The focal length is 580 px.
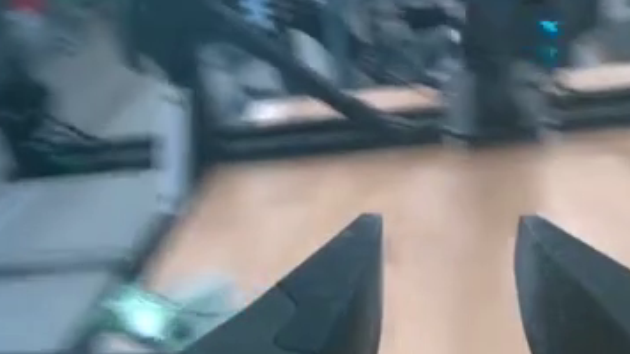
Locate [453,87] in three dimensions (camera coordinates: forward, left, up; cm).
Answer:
(66.0, -16.5, 10.6)

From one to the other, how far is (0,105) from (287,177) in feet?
1.176

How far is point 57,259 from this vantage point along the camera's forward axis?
2183 millimetres

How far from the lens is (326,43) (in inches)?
86.09

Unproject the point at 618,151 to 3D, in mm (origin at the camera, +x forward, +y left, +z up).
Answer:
(584, -330, 28)

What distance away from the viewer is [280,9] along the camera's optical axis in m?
2.207

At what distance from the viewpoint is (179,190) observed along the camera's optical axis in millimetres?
668

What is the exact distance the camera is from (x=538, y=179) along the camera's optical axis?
569 millimetres

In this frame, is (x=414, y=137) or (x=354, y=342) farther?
(x=414, y=137)

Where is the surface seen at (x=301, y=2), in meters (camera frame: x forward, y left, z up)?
(2.155, 0.043, 0.656)

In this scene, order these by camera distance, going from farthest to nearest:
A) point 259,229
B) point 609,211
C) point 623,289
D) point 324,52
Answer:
point 324,52 > point 259,229 > point 609,211 > point 623,289

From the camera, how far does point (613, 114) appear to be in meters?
0.630

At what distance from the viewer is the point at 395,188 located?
2.018 feet

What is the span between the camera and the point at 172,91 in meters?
0.697

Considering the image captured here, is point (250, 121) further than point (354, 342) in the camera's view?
Yes

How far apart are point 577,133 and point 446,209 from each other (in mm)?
210

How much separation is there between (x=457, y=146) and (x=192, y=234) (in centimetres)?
31.4

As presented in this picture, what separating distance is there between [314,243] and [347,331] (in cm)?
48.6

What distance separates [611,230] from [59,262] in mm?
2045

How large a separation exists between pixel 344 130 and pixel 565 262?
64.9 cm

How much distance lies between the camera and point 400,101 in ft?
2.605

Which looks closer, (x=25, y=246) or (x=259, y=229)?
(x=259, y=229)

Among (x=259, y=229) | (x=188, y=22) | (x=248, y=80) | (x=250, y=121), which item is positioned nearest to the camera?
(x=259, y=229)
